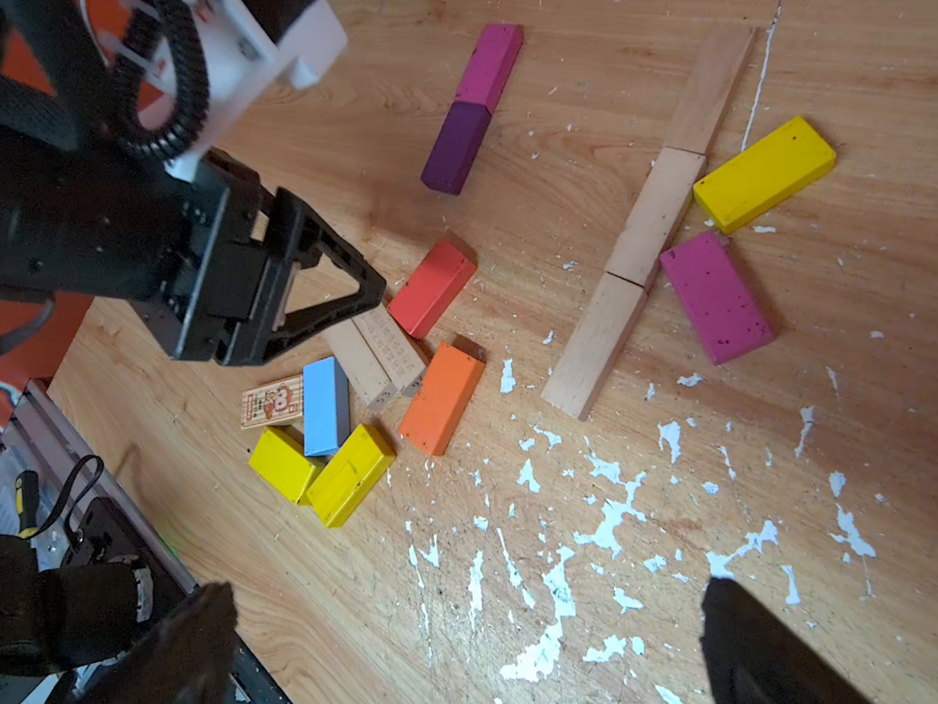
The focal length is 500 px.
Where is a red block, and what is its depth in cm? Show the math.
Pixel: (443, 273)
Endpoints: (402, 327), (461, 250)
Span in pixels = √((461 - 402)² + (327 - 250)²) = 97 px
Real span ≈ 6.1 cm
Depth = focal length × real span / span in pixels = 500 × 6.1 / 97 = 31.4 cm
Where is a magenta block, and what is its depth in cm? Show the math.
Pixel: (497, 47)
Endpoints: (474, 103), (506, 24)
Span in pixels = √((506 - 474)² + (103 - 24)²) = 85 px
Real span ≈ 6.0 cm
Depth = focal length × real span / span in pixels = 500 × 6.0 / 85 = 35.3 cm
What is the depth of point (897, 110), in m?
0.251
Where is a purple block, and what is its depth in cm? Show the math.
Pixel: (720, 308)
Endpoints: (687, 241), (745, 352)
Span in pixels = √((745 - 687)² + (352 - 241)²) = 125 px
Real span ≈ 6.1 cm
Depth = focal length × real span / span in pixels = 500 × 6.1 / 125 = 24.4 cm
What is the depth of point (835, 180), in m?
0.255
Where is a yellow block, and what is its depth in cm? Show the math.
Pixel: (790, 156)
Endpoints: (748, 148), (782, 200)
Span in pixels = √((782 - 748)² + (200 - 148)²) = 62 px
Real span ≈ 3.2 cm
Depth = focal length × real span / span in pixels = 500 × 3.2 / 62 = 25.8 cm
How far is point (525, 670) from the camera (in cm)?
25.8
